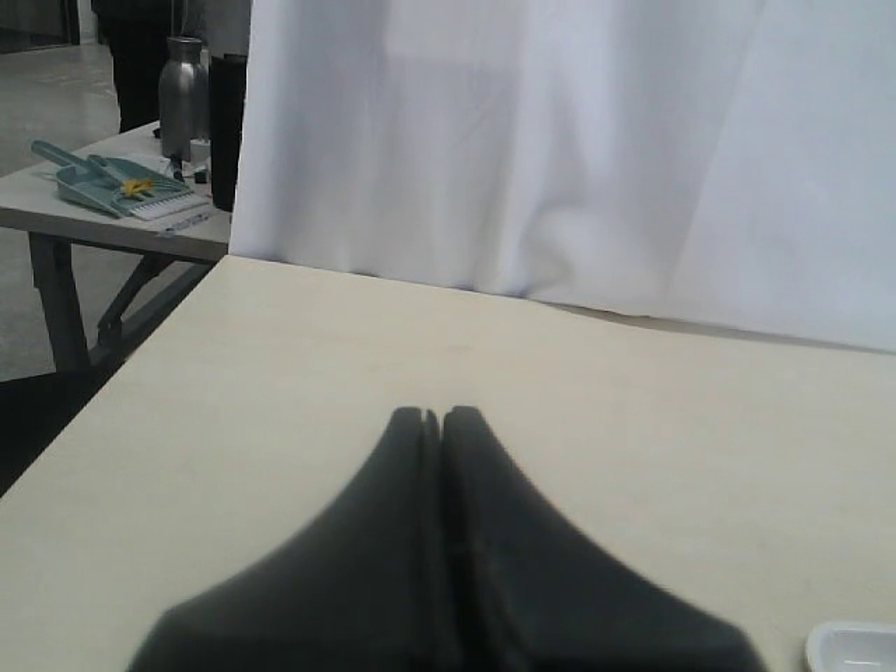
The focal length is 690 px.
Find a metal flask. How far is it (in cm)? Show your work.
Pixel: (185, 76)
Edge pixels: (183, 37), (183, 158)
Size in the image = 158 - 37 = 121 px
Real size ≈ 15.2 cm
Depth = focal length * real size / size in the image = 690 * 15.2 / 121 = 86.7 cm
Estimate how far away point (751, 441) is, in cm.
49.9
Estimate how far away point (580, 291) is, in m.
0.654
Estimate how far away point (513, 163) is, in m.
0.607
